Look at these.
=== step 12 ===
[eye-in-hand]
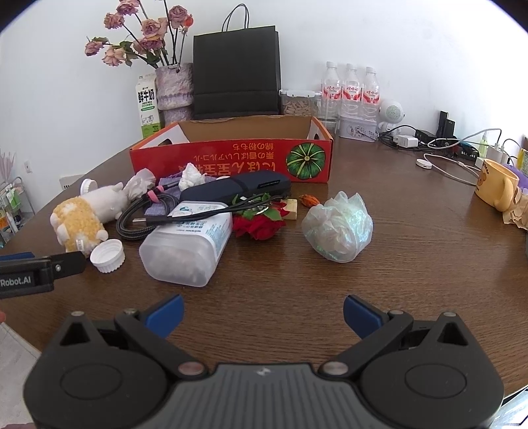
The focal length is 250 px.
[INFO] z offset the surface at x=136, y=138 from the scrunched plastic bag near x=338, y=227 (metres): 0.636
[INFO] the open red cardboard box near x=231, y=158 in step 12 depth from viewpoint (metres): 0.348
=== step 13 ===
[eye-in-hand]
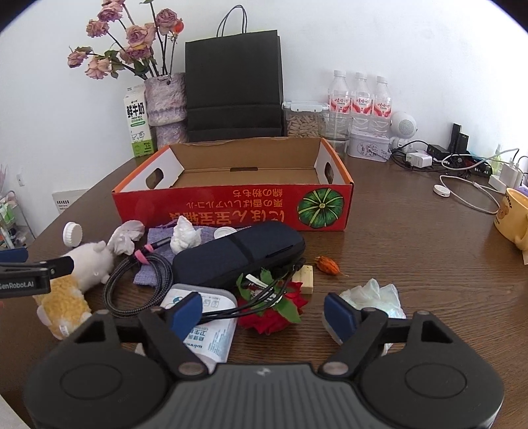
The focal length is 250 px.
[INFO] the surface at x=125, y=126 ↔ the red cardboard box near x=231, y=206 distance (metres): 0.733
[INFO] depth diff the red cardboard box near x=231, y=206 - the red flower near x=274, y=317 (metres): 0.113
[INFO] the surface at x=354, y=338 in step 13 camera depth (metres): 0.071
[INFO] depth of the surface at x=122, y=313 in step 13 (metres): 0.205
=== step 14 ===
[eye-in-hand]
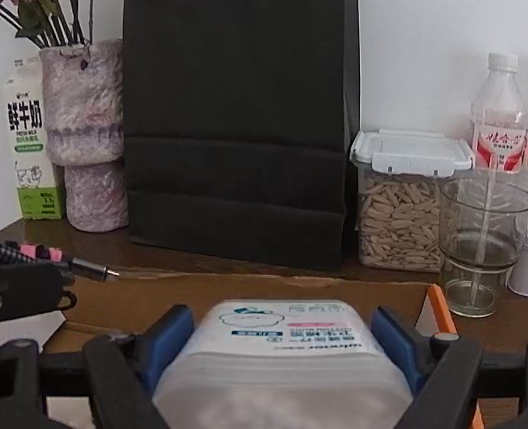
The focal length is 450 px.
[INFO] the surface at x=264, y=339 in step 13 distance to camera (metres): 0.202
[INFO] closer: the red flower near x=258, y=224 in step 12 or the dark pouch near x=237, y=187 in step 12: red flower
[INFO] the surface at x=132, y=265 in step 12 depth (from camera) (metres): 0.232
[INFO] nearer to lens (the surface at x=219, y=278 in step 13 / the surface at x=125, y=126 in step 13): surface at x=219, y=278 in step 13
